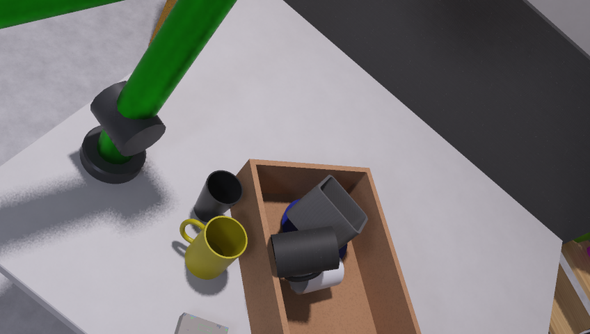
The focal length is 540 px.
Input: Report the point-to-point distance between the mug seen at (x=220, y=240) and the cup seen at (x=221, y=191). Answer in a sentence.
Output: The distance separating the mug seen at (x=220, y=240) and the cup seen at (x=221, y=191) is roughly 99 millimeters.
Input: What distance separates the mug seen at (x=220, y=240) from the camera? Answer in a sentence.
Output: The mug seen at (x=220, y=240) lies at roughly 1044 millimeters from the camera.
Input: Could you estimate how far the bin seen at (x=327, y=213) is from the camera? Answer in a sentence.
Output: The camera is separated from the bin seen at (x=327, y=213) by 1036 millimeters.
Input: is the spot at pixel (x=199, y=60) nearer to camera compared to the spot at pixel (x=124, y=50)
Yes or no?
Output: Yes
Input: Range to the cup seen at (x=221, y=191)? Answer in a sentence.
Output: Measured from the camera, the cup seen at (x=221, y=191) is 1079 millimeters away.
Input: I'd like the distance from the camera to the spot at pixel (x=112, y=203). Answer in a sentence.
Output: The distance from the camera to the spot at pixel (x=112, y=203) comes out to 1003 millimeters.
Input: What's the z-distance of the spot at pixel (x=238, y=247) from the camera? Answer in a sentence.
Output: From the lens, the spot at pixel (x=238, y=247) is about 1000 millimeters away.
